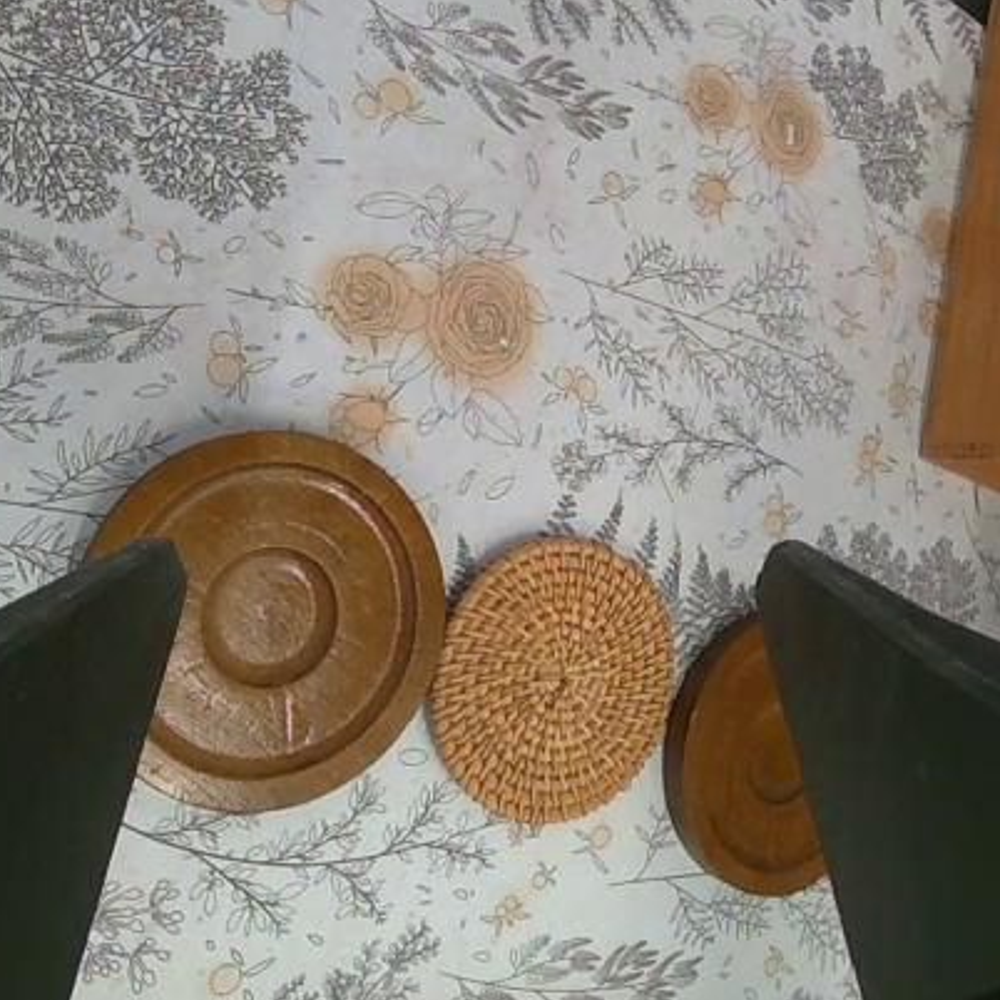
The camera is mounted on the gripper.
Query: I want to know how far the woven coaster at (553,682) is from the camera. [centimetres] Number only.
Result: 32.9
Query: distance left right from fingers to the woven coaster at (553,682)? [centimetres] Number only. Positive means right.
Result: 2.5
